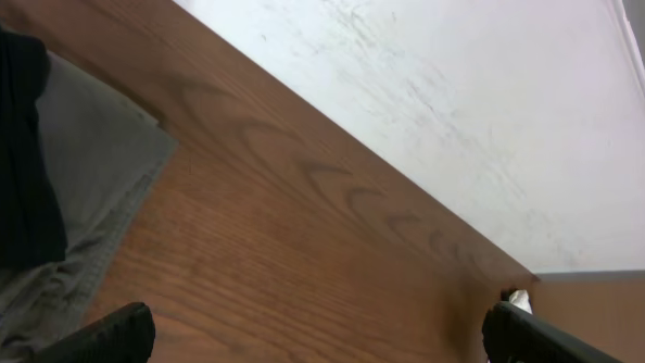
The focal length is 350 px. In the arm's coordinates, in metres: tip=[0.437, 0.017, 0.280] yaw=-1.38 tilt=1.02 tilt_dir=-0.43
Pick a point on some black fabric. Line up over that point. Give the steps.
Black fabric: pixel (17, 228)
Spot straight below the gripper: (90, 309)
Error right in the picture ≈ -0.057 m
Error up in the picture ≈ 0.051 m
Picture right, in the arm's axes = (cos(yaw), sin(yaw)) = (cos(-1.38), sin(-1.38)) = (0.190, -0.982)
Picture up, in the arm's axes = (-sin(yaw), cos(yaw)) = (0.982, 0.190)
Move = error right × picture right + error up × picture up = -0.057 × (0.190, -0.982) + 0.051 × (0.982, 0.190) = (0.039, 0.066) m
Target = tip + move = (0.437, 0.017) + (0.039, 0.066) = (0.476, 0.083) m
Distance to move = √(0.039² + 0.066²) = 0.077 m
Already lined up (within 0.02 m)? 0.077 ≥ 0.02, so no
